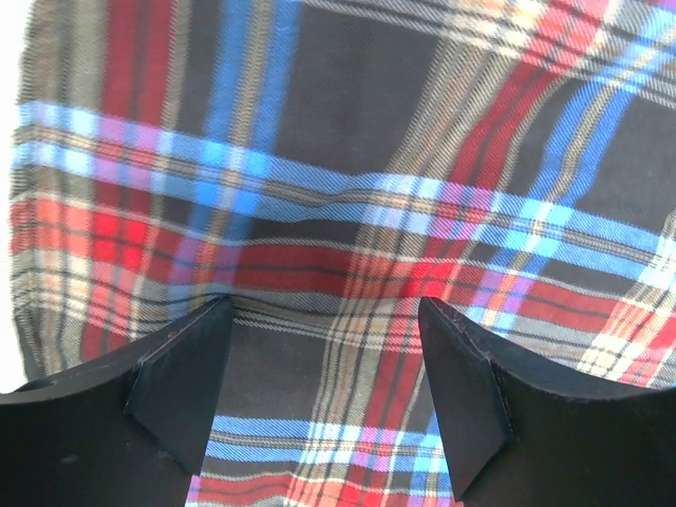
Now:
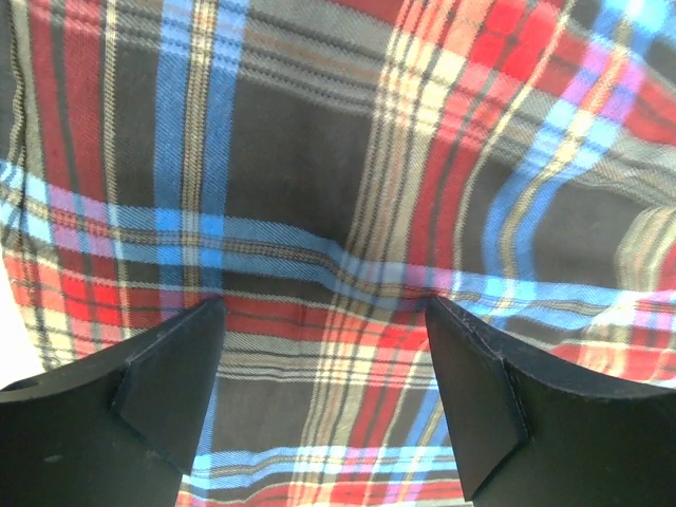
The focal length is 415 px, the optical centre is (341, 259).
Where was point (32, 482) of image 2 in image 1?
on the gripper
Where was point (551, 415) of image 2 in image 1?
on the gripper
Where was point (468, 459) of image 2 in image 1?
on the gripper
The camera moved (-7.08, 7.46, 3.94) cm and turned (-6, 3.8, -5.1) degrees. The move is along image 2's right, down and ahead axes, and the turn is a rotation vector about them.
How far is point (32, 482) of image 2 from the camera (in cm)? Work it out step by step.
In image 1: it moves with the camera, so can't triangulate
Estimated depth ≈ 6.0 cm
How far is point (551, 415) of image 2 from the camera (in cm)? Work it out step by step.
In image 1: it moves with the camera, so can't triangulate
Estimated depth ≈ 6.2 cm
